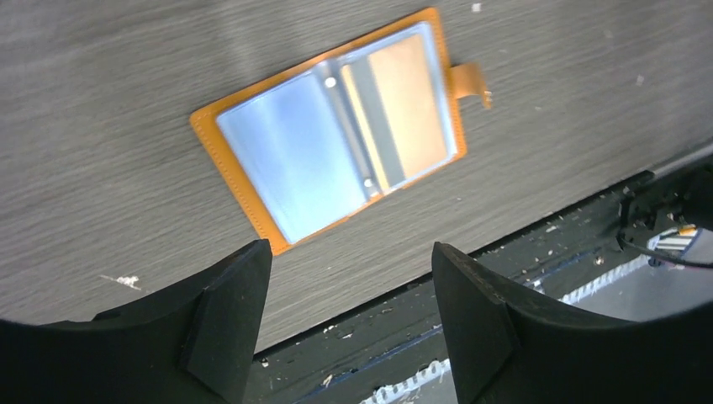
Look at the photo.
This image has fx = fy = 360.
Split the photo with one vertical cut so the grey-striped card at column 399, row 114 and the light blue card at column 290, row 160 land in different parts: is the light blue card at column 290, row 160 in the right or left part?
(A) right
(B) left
(B) left
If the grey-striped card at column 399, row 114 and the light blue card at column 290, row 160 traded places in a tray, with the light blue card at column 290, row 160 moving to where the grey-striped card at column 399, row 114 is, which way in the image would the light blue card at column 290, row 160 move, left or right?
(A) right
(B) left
(A) right
